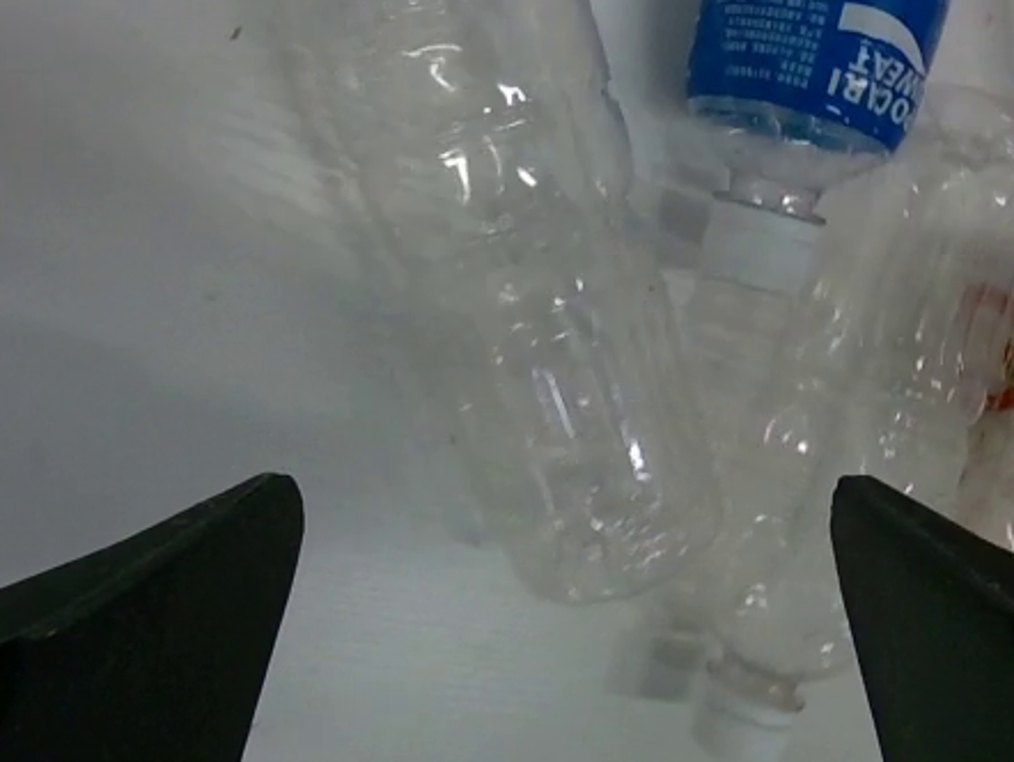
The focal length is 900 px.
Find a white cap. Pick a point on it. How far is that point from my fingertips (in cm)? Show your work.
Where the fingertips would meet: at (562, 494), depth: about 14.9 cm
White cap: at (746, 733), depth: about 26.7 cm
Ahead = object depth - fingertip depth = 26.7 - 14.9 = 11.8 cm
Right of the fingertips: about 5.0 cm
Down from the fingertips: about 8.4 cm
Distance = sqrt(ahead^2 + right^2 + down^2) = sqrt(11.8^2 + 5.0^2 + 8.4^2) = 15.3 cm
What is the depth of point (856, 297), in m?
0.295
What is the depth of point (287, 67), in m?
0.214
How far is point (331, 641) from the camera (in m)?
0.251
